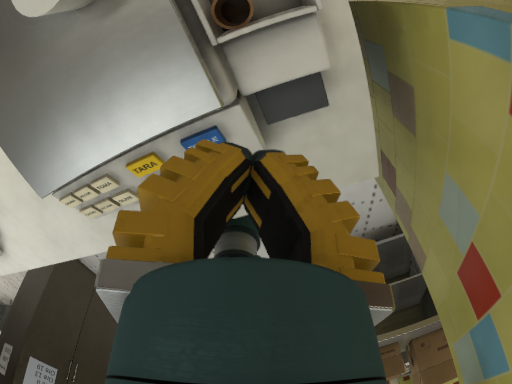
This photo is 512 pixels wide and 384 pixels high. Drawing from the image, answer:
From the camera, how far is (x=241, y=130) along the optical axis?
0.302 meters

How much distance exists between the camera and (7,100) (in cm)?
20.6

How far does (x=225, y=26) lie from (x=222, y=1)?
1.92 inches

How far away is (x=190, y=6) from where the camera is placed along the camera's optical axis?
0.198 m

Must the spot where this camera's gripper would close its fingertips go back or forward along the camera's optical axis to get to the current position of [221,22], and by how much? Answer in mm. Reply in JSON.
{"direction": "forward", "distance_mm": 91}

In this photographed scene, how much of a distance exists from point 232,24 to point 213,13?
1.57 inches

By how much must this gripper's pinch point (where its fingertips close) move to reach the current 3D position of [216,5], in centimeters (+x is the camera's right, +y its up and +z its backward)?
(-3.4, 17.8, -8.4)

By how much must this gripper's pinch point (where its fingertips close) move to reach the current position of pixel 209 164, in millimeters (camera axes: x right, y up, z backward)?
(-14, 8, 22)

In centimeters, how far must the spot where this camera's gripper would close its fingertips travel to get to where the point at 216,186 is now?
3.0

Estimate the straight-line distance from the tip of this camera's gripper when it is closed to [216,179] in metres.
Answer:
0.028

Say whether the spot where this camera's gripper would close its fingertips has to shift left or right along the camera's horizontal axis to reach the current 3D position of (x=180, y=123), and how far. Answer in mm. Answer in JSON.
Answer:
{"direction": "left", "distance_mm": 74}

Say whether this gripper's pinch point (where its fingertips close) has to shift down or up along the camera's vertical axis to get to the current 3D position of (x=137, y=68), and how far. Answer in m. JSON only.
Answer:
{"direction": "up", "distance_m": 0.115}

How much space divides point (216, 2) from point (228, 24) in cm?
3.3

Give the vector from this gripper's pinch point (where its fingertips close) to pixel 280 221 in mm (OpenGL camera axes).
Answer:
(13, -14, 24)

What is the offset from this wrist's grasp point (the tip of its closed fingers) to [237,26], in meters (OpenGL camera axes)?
(-0.013, 0.154, -0.090)

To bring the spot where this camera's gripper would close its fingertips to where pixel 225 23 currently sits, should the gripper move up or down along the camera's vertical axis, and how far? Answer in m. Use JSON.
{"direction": "up", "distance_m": 0.168}

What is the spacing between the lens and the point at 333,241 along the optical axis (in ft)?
0.255

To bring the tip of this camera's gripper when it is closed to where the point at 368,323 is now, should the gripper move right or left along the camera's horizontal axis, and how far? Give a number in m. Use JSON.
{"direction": "right", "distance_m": 0.028}

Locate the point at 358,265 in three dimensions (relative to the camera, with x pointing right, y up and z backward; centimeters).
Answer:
(3.3, -2.4, -7.6)

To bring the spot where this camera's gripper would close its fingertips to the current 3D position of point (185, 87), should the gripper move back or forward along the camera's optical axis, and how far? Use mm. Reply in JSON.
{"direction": "forward", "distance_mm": 107}
